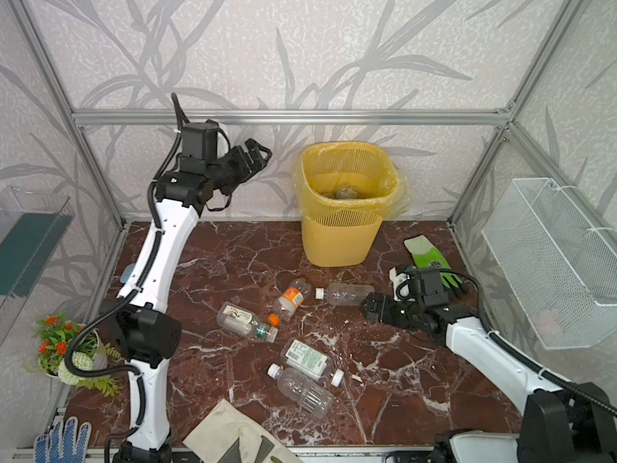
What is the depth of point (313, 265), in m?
1.112
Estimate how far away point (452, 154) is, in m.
1.098
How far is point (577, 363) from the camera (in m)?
0.790
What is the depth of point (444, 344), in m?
0.627
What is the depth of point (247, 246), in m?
1.164
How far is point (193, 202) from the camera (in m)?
0.590
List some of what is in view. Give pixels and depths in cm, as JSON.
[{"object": "yellow ribbed plastic bin", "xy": [347, 188], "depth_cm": 107.8}, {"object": "white wire mesh basket", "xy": [571, 288], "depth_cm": 65.1}]
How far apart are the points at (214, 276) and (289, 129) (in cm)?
49.4
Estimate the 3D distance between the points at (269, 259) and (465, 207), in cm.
69.9
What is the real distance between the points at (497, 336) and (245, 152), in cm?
55.3
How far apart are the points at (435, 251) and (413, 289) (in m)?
0.482
